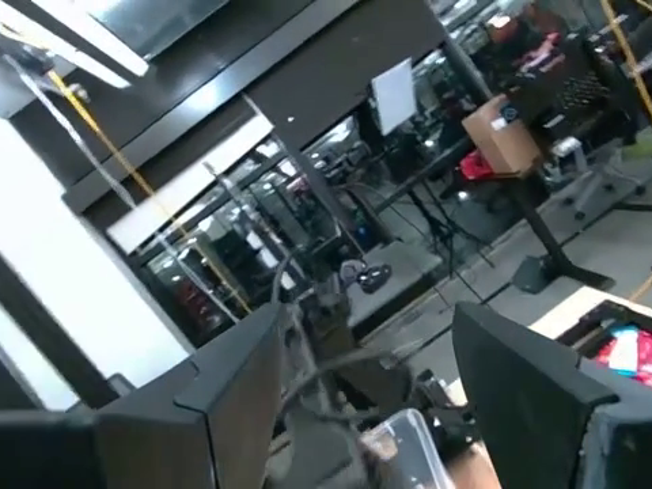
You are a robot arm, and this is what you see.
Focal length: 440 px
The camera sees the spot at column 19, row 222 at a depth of 11.1 ft.
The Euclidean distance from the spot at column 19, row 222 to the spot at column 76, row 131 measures 2.7 ft.
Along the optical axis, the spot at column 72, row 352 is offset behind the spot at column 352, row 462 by 1.1 ft.
